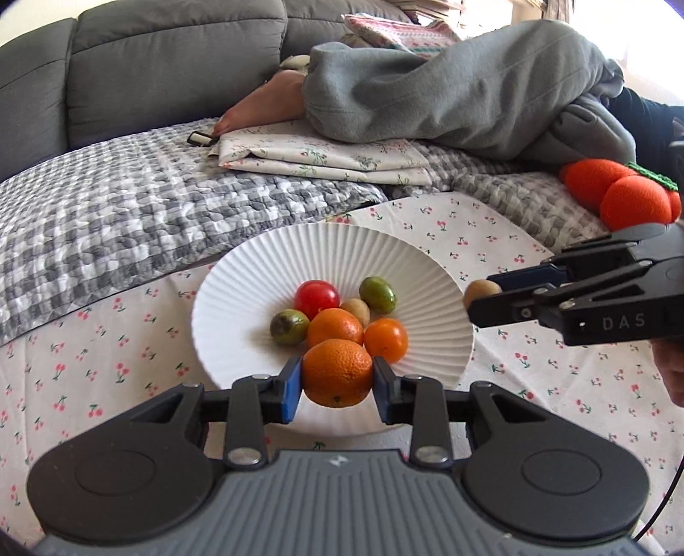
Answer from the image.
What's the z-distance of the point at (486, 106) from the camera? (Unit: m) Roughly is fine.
0.45
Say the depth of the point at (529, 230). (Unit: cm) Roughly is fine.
39
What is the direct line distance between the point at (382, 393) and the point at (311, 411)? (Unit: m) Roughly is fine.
0.08
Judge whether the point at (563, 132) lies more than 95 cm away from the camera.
no
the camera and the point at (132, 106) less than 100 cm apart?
yes
